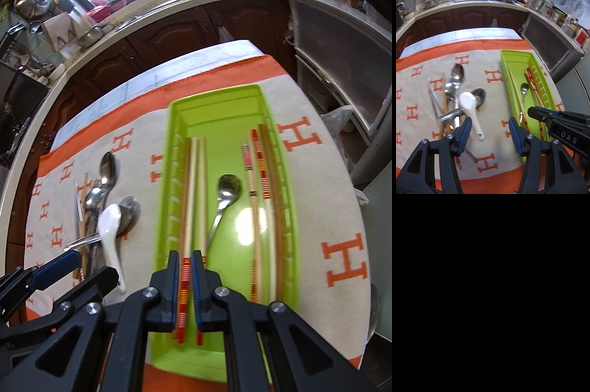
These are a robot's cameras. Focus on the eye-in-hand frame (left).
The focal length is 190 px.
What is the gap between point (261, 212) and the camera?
17.1 centimetres

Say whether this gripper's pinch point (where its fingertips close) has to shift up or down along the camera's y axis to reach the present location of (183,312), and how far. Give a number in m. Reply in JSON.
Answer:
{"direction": "down", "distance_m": 0.066}

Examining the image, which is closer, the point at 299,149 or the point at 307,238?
the point at 307,238

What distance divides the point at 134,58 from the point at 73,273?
2.805 ft

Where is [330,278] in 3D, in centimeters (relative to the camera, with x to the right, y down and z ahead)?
(12.5, 7.1, 12.2)

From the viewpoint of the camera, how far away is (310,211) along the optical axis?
15.3 cm

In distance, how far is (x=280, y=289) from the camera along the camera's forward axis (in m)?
0.133

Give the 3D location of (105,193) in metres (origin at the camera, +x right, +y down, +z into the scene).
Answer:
(-0.134, -0.005, 0.253)

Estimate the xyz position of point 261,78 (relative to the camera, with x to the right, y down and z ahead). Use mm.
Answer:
(106, -185, 235)

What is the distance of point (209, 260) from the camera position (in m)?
0.171

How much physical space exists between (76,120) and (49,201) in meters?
0.269

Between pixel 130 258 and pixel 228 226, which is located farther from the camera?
pixel 130 258

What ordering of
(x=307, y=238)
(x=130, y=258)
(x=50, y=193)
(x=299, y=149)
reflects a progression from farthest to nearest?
(x=50, y=193)
(x=130, y=258)
(x=299, y=149)
(x=307, y=238)

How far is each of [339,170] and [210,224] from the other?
0.500ft

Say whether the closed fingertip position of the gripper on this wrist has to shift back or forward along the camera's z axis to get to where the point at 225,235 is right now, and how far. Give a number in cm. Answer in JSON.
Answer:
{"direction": "forward", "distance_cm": 4.9}

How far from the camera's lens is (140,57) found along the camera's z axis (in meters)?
0.636

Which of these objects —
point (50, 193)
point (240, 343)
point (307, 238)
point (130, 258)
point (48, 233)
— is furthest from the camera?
point (50, 193)

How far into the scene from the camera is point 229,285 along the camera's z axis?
0.512ft

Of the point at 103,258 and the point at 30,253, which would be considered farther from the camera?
the point at 30,253

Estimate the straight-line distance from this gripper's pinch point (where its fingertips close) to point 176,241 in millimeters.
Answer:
47

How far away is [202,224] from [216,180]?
0.168ft

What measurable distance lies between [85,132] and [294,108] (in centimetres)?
42.5

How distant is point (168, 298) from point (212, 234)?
11.0 centimetres

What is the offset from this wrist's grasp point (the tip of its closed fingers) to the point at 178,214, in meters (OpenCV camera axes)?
(-0.010, -0.027, 0.056)

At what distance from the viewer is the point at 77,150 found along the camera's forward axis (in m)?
0.347

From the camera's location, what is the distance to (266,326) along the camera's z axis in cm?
5.8

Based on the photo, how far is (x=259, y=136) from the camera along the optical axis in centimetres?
20.0
